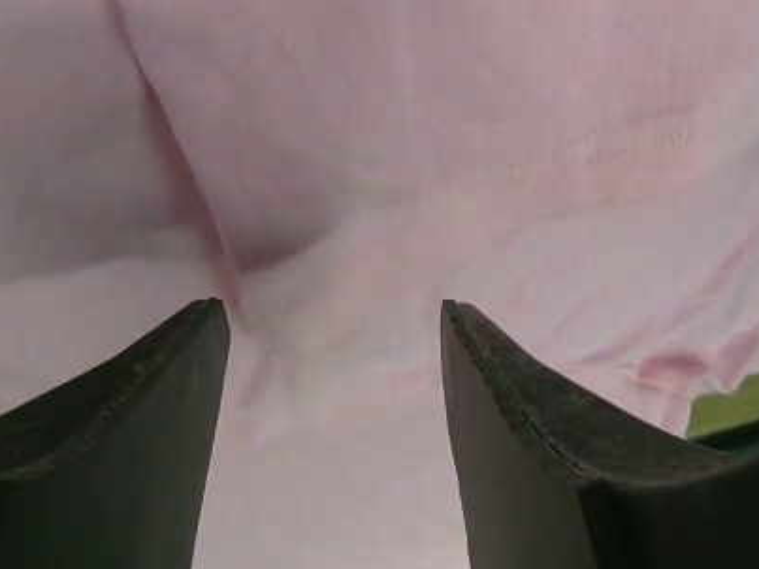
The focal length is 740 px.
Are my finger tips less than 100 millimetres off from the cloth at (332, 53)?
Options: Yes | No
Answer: Yes
